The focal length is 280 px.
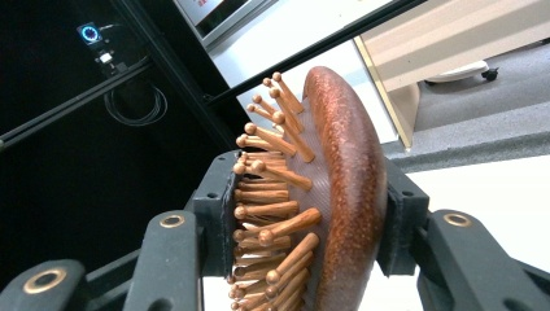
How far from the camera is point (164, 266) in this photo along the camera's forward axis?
0.198 ft

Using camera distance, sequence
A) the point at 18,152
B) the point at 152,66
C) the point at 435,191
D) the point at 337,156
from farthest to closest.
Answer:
the point at 152,66 > the point at 18,152 > the point at 435,191 > the point at 337,156

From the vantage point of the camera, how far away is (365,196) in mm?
68

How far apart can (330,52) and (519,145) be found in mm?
818

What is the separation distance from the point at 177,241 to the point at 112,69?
54.31 inches

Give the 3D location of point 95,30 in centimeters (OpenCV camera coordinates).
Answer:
(-74.6, -52.0, 116.5)

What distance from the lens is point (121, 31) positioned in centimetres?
123.1

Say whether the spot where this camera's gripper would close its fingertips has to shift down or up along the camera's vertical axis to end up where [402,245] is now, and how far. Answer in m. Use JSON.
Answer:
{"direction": "down", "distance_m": 0.020}

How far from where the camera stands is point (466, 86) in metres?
1.531

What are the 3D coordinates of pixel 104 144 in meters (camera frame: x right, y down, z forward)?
(-0.725, -0.045, 1.196)

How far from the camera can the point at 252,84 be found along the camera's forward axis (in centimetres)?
116.6

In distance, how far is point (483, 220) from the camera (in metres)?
0.250

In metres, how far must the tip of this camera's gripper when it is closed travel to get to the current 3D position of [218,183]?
0.035

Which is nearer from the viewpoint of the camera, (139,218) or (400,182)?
(400,182)

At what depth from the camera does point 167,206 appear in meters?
1.355

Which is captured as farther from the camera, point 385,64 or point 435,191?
point 385,64

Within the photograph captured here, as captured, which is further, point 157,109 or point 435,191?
point 157,109

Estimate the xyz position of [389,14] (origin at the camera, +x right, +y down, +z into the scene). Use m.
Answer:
(0.335, -0.408, 0.814)

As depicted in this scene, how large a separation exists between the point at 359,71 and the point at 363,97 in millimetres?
129

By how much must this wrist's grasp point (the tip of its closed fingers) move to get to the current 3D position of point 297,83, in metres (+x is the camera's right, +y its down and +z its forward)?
(0.109, -0.367, 1.309)

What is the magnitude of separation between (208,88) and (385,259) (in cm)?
137.9

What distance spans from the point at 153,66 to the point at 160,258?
56.86 inches

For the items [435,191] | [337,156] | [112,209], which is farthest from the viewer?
[112,209]

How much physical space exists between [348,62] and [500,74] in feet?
2.836

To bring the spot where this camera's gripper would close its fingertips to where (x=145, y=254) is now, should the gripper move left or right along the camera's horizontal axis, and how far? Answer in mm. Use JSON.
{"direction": "left", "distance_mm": 38}

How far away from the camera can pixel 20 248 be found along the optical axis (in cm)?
96.6

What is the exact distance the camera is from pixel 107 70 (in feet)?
3.941
